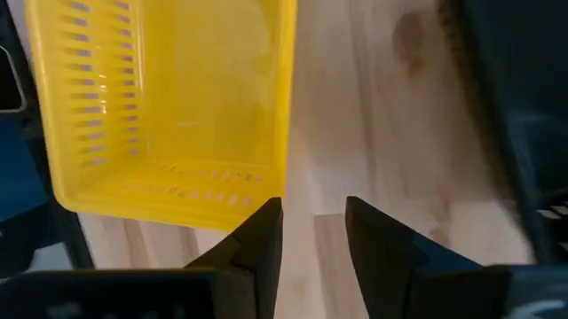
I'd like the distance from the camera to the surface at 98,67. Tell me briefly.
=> The camera sees the surface at 98,67 at a depth of 158 mm.
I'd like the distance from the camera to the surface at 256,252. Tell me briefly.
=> The camera sees the surface at 256,252 at a depth of 64 mm.
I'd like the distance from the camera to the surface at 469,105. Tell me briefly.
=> The camera sees the surface at 469,105 at a depth of 163 mm.
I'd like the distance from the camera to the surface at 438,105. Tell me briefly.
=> The camera sees the surface at 438,105 at a depth of 165 mm.
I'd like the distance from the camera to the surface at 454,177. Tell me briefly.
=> The camera sees the surface at 454,177 at a depth of 173 mm.
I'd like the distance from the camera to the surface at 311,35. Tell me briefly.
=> The camera sees the surface at 311,35 at a depth of 167 mm.
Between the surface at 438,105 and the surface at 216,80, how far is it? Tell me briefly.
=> The surface at 216,80 and the surface at 438,105 sit about 134 mm from each other.
